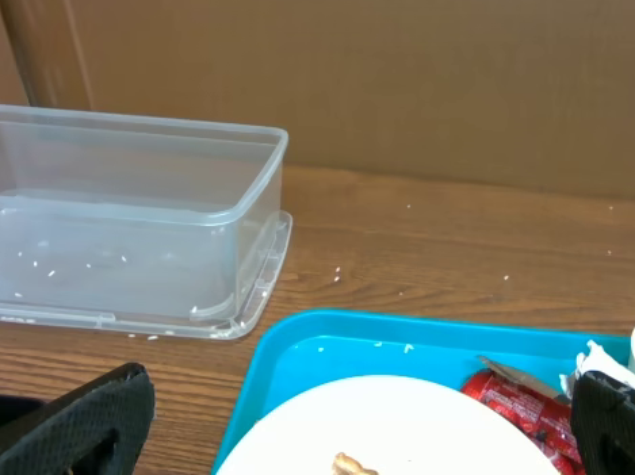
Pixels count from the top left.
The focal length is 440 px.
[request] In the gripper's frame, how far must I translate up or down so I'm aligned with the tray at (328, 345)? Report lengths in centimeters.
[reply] Shift 14.8 centimeters down.
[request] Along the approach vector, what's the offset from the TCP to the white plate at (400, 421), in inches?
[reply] 4.5 inches forward.
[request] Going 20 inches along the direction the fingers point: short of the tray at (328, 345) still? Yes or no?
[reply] no
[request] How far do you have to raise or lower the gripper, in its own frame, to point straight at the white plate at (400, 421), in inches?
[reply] Go 5.7 inches down.
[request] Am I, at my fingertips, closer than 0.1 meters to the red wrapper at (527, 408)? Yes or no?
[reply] no
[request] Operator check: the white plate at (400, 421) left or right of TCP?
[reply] Right, that's it.
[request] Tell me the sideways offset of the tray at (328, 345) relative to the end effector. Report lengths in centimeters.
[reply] Around 2.6 centimeters left.
